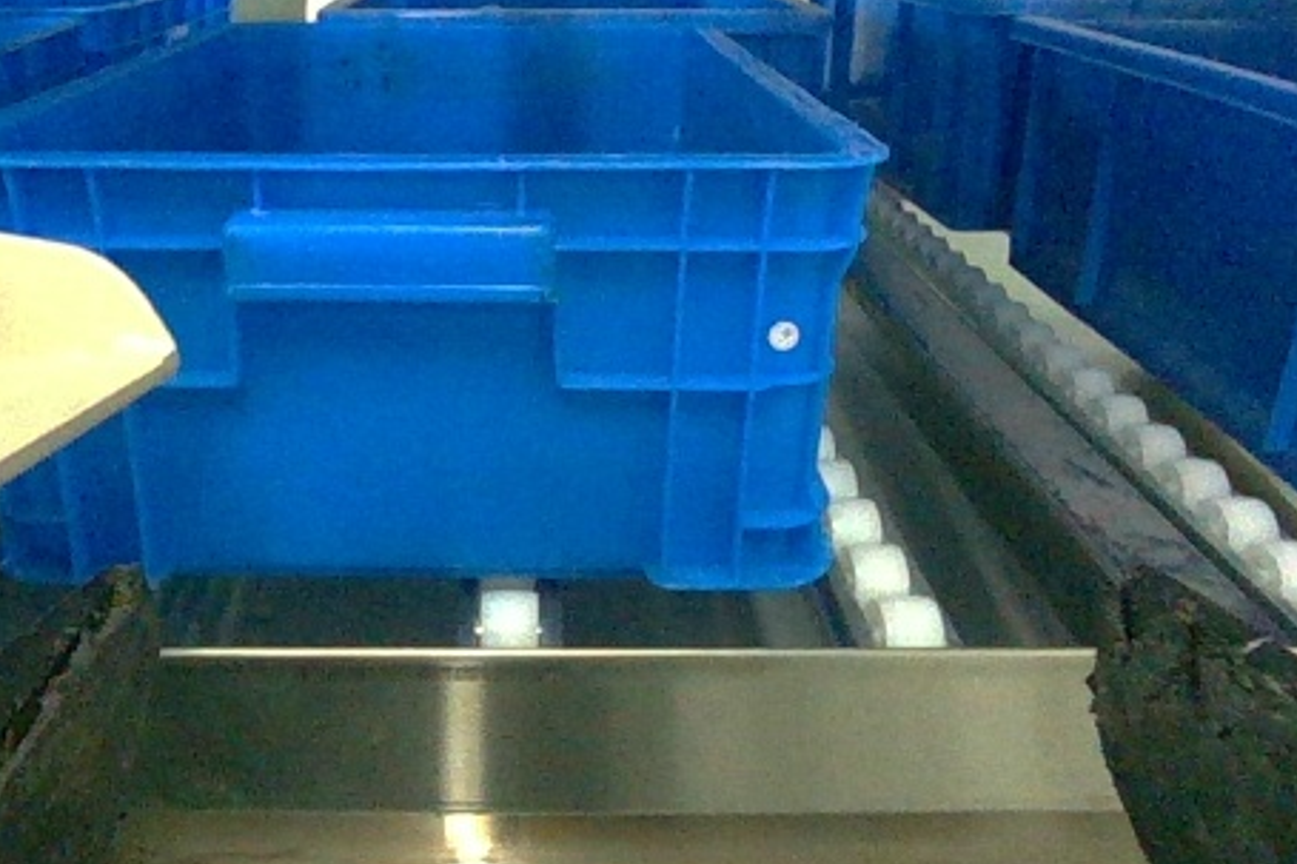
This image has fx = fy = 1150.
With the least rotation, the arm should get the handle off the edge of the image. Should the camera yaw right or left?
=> right
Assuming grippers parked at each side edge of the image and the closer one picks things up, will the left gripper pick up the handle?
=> yes
